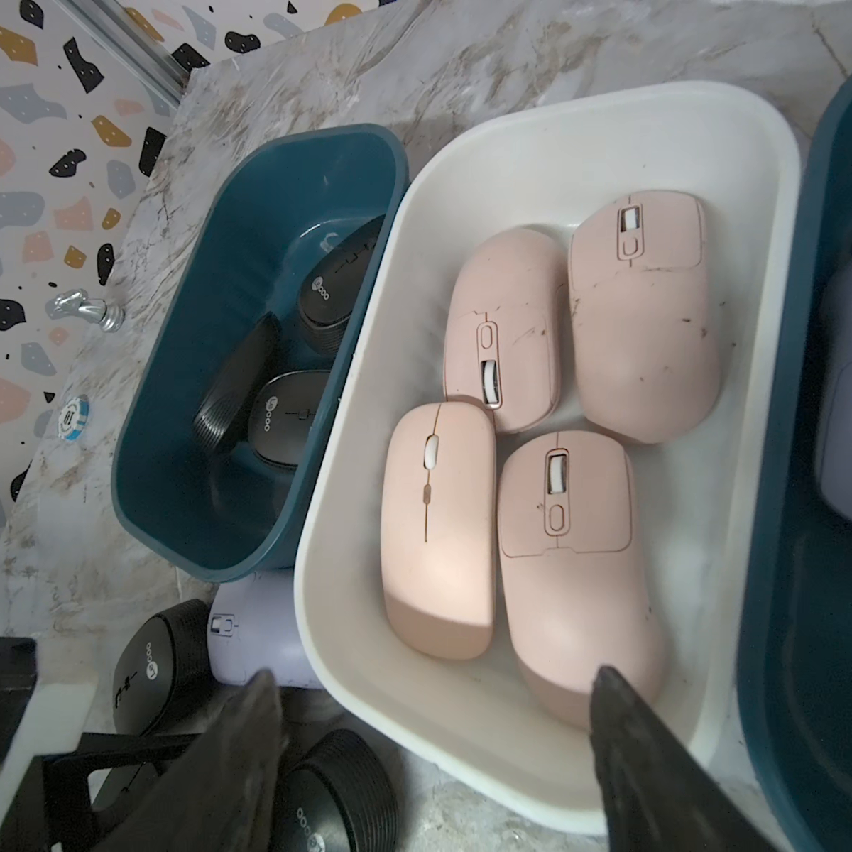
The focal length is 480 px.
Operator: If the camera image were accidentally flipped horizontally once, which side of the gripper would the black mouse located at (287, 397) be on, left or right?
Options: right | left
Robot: right
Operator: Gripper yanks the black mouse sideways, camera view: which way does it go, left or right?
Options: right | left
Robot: right
